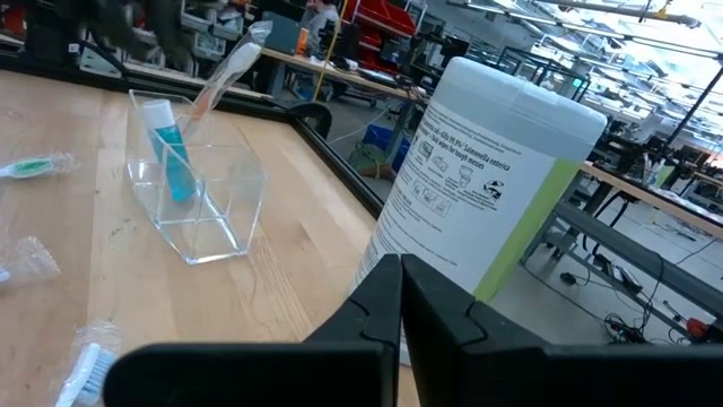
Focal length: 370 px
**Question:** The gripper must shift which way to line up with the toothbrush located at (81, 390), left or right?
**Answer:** left

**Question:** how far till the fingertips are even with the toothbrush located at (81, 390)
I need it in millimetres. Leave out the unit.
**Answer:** 39

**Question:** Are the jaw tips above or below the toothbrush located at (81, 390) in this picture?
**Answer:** above

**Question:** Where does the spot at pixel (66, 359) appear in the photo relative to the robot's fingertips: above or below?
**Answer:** below

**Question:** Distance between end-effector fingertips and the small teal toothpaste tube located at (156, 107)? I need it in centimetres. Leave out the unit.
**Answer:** 29.0

